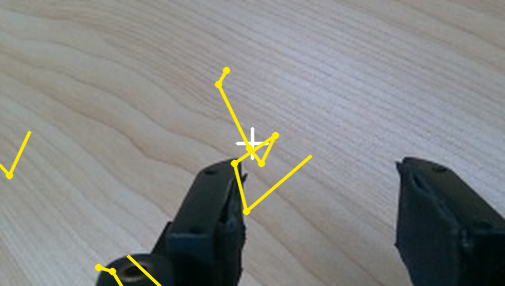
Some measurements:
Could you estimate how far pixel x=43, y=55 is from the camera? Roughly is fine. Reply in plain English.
Relative to the camera, pixel x=43, y=55 sits at a depth of 0.25 m.
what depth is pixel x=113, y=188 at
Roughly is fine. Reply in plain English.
The distance from the camera to pixel x=113, y=188 is 0.19 m.
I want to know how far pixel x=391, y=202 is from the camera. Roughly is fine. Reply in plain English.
The range from the camera to pixel x=391, y=202 is 0.15 m.
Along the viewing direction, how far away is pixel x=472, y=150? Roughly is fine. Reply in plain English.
In this image, the depth of pixel x=472, y=150 is roughly 0.15 m.
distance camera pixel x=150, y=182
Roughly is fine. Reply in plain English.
Seen from the camera, pixel x=150, y=182 lies at a depth of 0.19 m.
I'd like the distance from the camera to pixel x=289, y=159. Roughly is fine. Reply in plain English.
Pixel x=289, y=159 appears at a camera distance of 0.17 m.
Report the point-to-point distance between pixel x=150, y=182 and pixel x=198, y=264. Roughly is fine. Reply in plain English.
From pixel x=150, y=182 to pixel x=198, y=264 it is 0.12 m.
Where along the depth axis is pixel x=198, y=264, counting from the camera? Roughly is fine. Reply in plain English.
Relative to the camera, pixel x=198, y=264 sits at a depth of 0.07 m.
